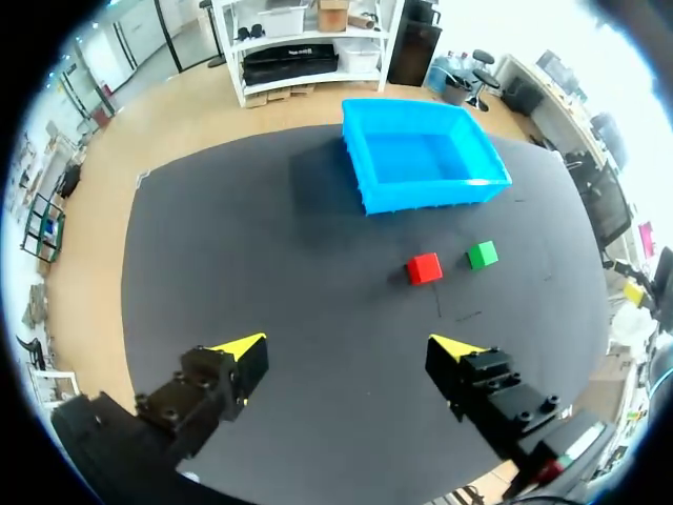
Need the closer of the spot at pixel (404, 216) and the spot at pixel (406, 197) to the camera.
spot at pixel (406, 197)
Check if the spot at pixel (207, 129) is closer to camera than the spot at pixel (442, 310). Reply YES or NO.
NO
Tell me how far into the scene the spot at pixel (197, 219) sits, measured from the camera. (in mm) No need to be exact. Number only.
270
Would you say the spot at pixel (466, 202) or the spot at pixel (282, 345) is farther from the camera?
spot at pixel (466, 202)
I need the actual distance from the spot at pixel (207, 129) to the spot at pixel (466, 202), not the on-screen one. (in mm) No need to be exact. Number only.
1733
